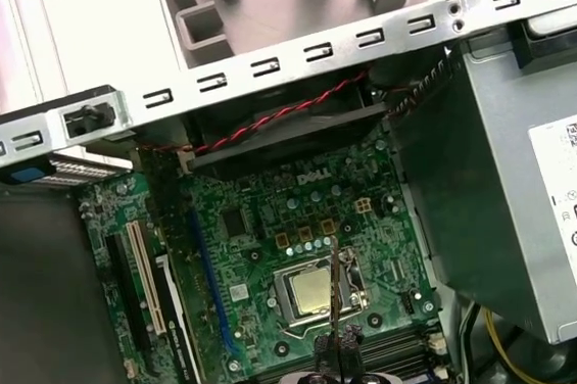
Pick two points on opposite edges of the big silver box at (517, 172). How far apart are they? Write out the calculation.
True size ≈ 12.3 cm
Edges: (513, 321), (520, 70)
Size in the image = √((520 − 513)² + (321 − 70)²) = 251 px
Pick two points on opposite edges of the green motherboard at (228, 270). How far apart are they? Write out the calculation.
True size ≈ 24.4 cm
Edges: (104, 290), (416, 242)
Size in the image = √((416 − 104)² + (290 − 242)²) = 316 px
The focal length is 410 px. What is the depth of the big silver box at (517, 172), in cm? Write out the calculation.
Distance = focal length × true size ÷ size in the image = 410 × 12.3 ÷ 251 = 20.1 cm
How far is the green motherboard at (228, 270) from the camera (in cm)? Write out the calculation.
Distance = focal length × true size ÷ size in the image = 410 × 24.4 ÷ 316 = 31.7 cm
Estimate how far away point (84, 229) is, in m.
0.31
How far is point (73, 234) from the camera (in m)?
0.30
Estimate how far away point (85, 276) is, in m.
0.29
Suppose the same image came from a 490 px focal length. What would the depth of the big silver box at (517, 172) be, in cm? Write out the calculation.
Distance = focal length × true size ÷ size in the image = 490 × 12.3 ÷ 251 = 24.0 cm
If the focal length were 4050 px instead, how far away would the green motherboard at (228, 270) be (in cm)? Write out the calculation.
Distance = focal length × true size ÷ size in the image = 4050 × 24.4 ÷ 316 = 312.7 cm
